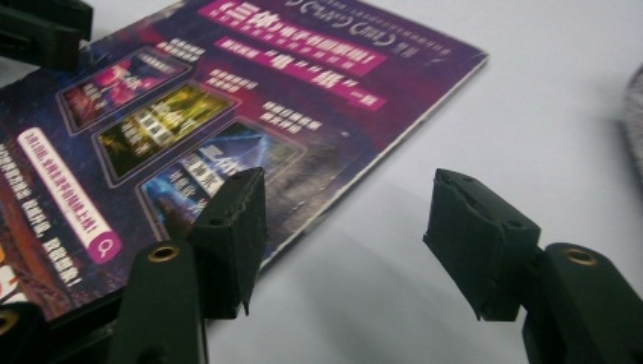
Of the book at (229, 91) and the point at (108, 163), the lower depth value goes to the point at (108, 163).
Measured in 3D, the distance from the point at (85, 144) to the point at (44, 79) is 0.070 m.
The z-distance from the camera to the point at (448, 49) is 0.186 m.
